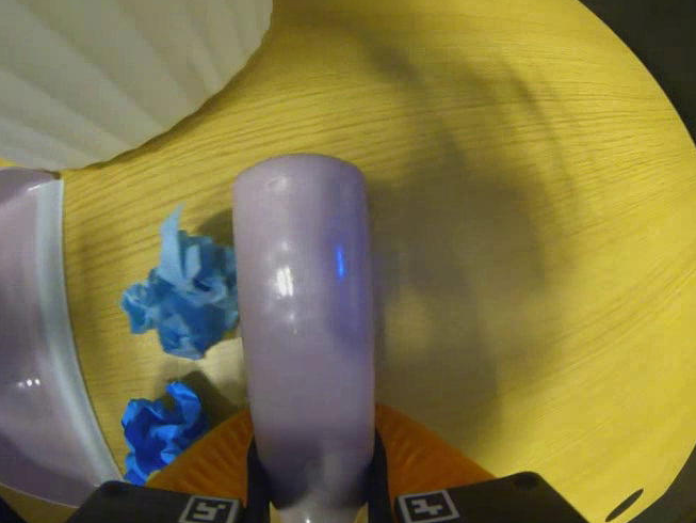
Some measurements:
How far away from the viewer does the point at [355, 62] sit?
135 mm.
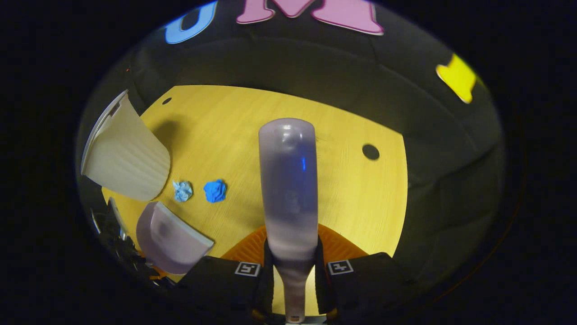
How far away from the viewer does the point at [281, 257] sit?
89 mm.
